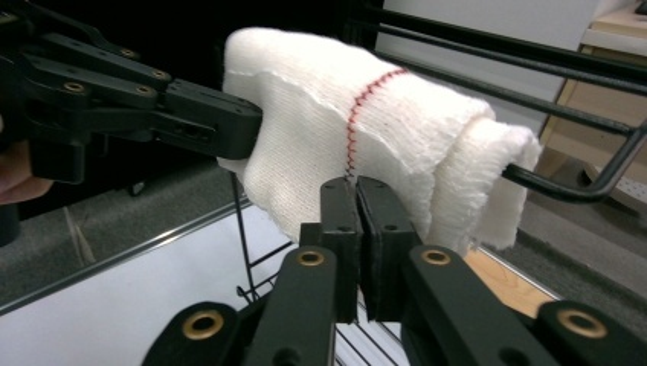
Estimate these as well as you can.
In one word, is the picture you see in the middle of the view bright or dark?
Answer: Bright
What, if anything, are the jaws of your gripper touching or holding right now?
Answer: My gripper's jaws appear to be closed at the white cloth with a red stitched line.
Report the point-to-point distance between point 174,179 and the cloth near 344,115. I need it in centimetres. Leave out the unit.
Answer: 154
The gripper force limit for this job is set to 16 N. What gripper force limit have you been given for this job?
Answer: The gripper force limit for this job is 16 N.
From the camera, how far is point 511,17 in centimetres? Leave out the unit.
Answer: 108
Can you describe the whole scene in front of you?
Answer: A white knitted cloth with a red zigzag stitch hangs over a black wire rack, with my black gripper in front of it. A second black gripper reaches in from the left, and part of a person's hand shows at the left edge. Behind the rack are a white surface, a grey floor and some light wood furniture.
Can you tell me which is farther away, point 545,92 or the cloth near 344,115?
Answer: point 545,92
